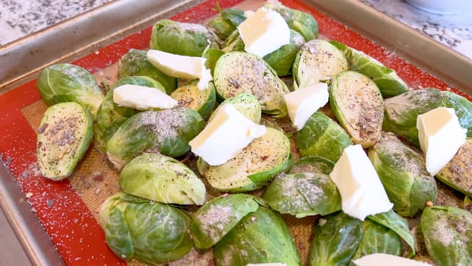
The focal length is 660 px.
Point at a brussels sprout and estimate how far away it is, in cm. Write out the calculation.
Pixel: (154, 134)
Edges: (106, 149), (203, 120)
Span in pixels = sqrt((203 - 106)**2 + (149 - 120)**2) = 101 px
Actual span ~ 4.7 cm
Distance from the camera = focal length * actual span / span in pixels = 660 * 4.7 / 101 = 30.7 cm
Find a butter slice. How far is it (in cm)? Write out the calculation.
Pixel: (225, 136)
Edges: (195, 153), (250, 120)
Span in pixels = sqrt((250 - 195)**2 + (153 - 120)**2) = 64 px
Actual span ~ 2.9 cm
Distance from the camera = focal length * actual span / span in pixels = 660 * 2.9 / 64 = 29.9 cm
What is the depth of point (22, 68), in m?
0.366
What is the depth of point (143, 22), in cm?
40.2
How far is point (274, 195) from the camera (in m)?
0.285
